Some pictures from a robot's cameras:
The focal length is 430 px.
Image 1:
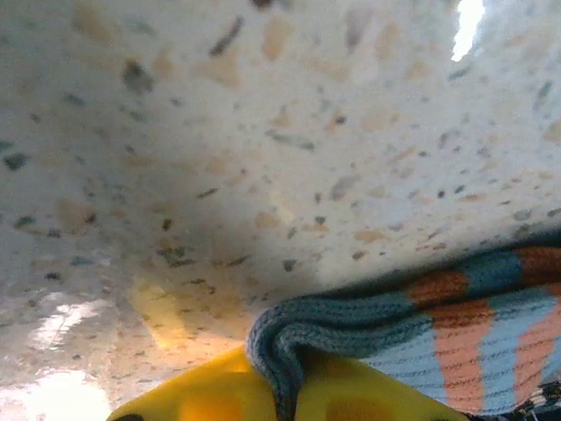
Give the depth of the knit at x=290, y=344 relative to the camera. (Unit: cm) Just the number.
7.5
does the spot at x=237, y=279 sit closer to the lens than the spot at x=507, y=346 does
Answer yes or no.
Yes
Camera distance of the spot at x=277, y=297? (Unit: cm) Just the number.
7.4
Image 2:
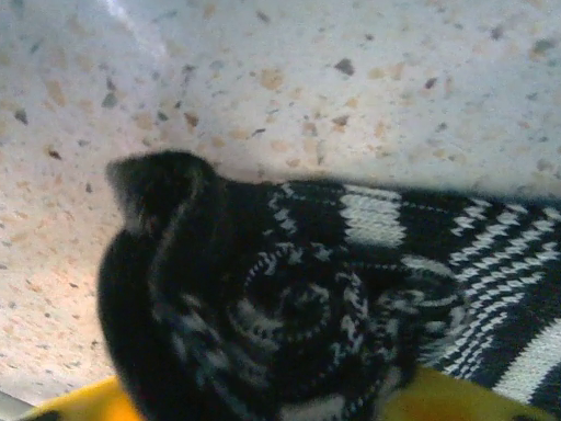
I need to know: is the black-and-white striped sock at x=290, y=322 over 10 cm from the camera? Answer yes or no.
No
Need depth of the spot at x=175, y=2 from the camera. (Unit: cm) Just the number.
6.0
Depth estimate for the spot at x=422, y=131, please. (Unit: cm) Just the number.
7.2
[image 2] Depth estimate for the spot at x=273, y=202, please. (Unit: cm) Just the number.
7.9
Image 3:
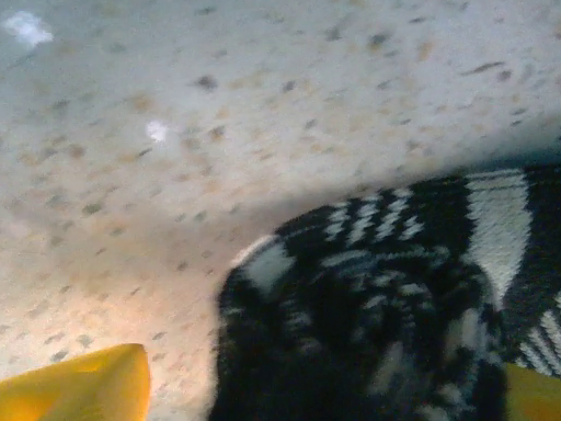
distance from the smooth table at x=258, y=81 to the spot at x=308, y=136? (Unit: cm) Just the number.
1.4
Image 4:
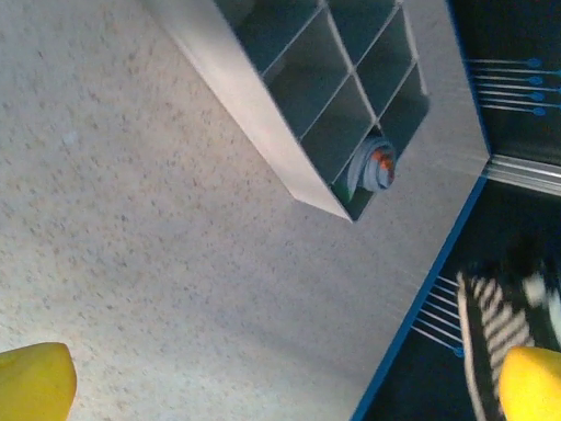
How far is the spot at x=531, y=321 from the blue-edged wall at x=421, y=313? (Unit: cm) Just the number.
66.1
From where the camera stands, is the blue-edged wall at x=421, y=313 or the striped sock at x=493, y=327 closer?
striped sock
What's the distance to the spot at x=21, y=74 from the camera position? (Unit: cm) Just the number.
25.3
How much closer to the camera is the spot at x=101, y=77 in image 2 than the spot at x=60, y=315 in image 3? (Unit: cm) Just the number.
3.5
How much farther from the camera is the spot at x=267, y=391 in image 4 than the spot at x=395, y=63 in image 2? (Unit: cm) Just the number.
46.4
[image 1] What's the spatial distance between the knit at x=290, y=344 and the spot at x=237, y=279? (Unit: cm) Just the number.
1.9
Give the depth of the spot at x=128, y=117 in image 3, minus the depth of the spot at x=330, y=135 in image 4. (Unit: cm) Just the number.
-31.1
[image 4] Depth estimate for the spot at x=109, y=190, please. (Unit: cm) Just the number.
31.2
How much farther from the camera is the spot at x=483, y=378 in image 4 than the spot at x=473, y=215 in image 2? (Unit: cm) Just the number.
14.1
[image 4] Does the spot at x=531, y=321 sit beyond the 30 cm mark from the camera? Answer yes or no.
No
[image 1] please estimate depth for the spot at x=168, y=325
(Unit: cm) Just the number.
7.4
